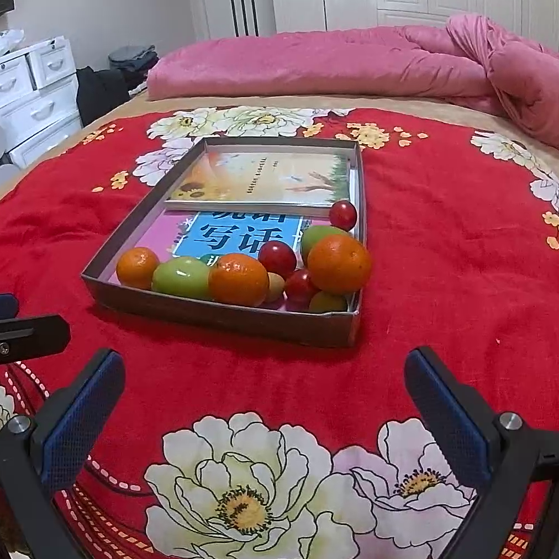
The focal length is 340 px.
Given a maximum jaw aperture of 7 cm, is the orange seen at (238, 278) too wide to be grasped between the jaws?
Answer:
No
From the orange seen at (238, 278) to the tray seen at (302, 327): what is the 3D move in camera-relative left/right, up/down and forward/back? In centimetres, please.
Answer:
Right by 4.3 cm, down by 3.3 cm, back by 0.5 cm
